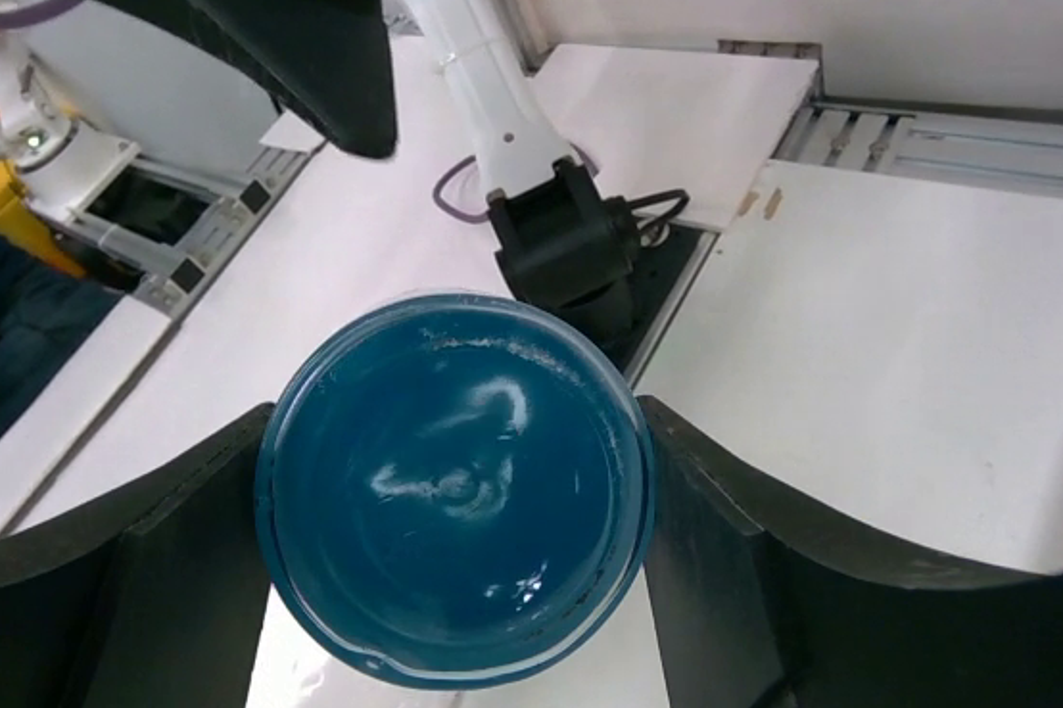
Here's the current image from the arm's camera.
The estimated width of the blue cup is 6.3 centimetres.
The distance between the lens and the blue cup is 12.2 centimetres.
